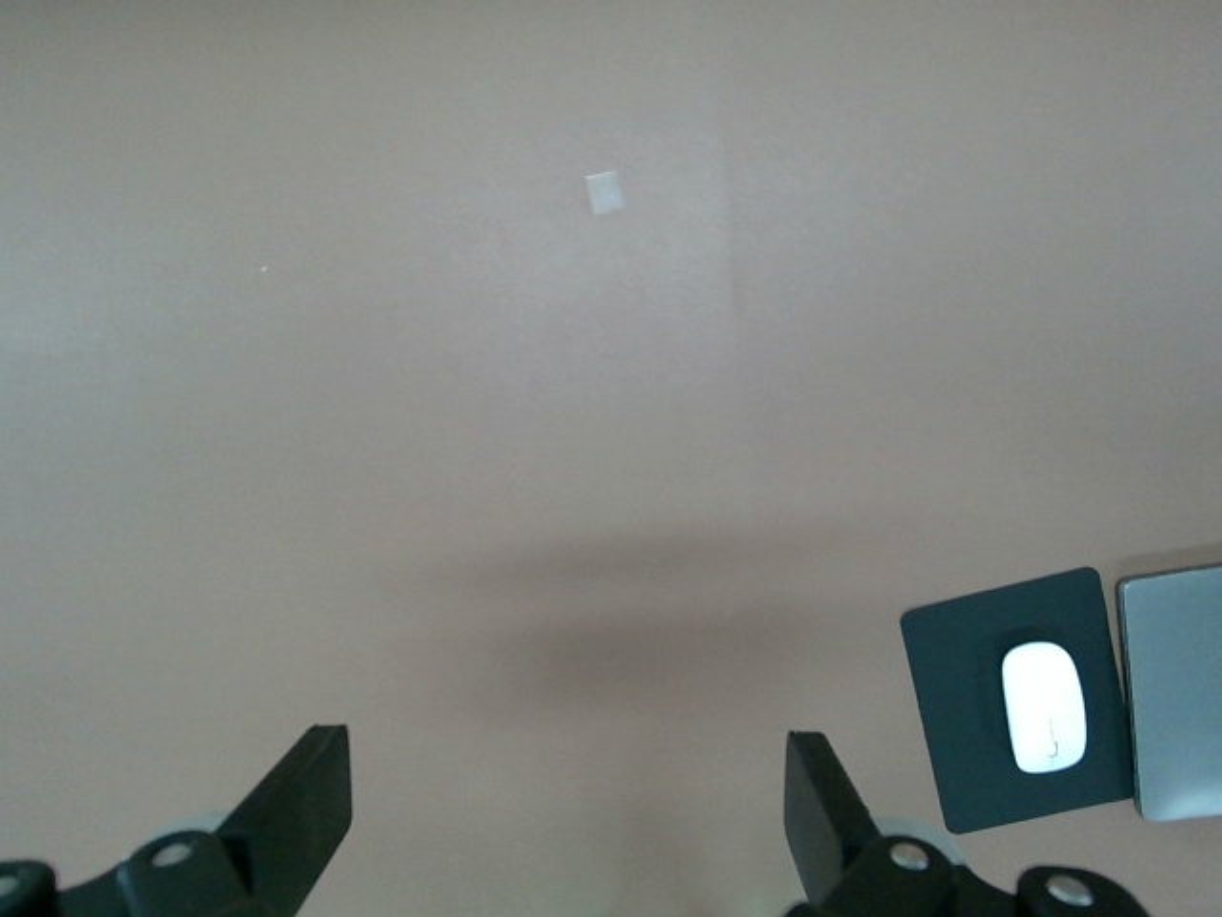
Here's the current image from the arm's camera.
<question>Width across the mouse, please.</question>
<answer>I'd estimate 6.0 cm.</answer>
